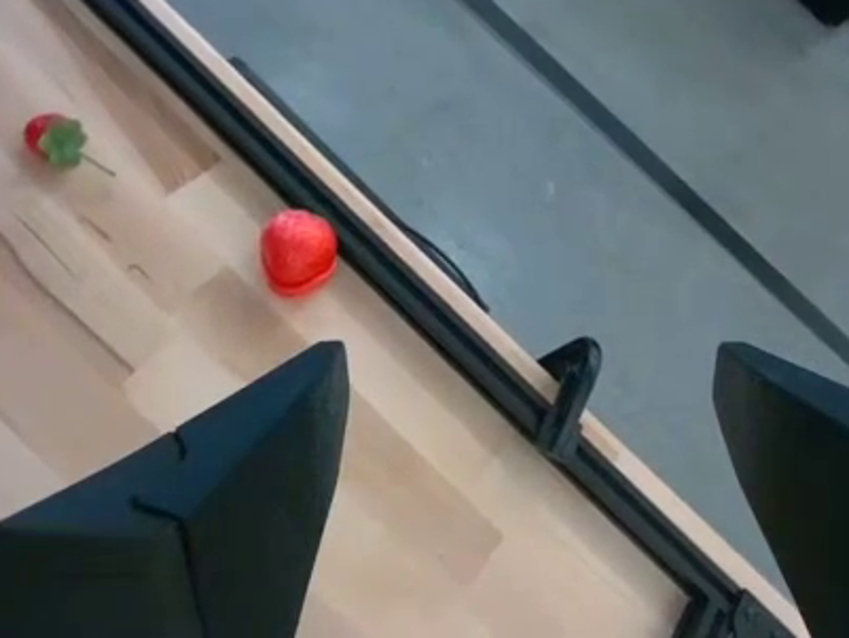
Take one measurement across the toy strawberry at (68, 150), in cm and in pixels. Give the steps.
Actual size ≈ 2.8 cm
Endpoints: (63, 169), (78, 120)
Apparent size = √((78 − 63)² + (169 − 120)²) = 51 px
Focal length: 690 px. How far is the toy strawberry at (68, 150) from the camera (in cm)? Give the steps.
Depth = focal length × actual size ÷ apparent size = 690 × 2.8 ÷ 51 = 37.9 cm
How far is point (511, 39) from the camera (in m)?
1.760
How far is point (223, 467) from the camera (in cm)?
6.5
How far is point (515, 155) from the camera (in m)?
1.607
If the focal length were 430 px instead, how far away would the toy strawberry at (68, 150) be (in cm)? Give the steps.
Depth = focal length × actual size ÷ apparent size = 430 × 2.8 ÷ 51 = 23.6 cm
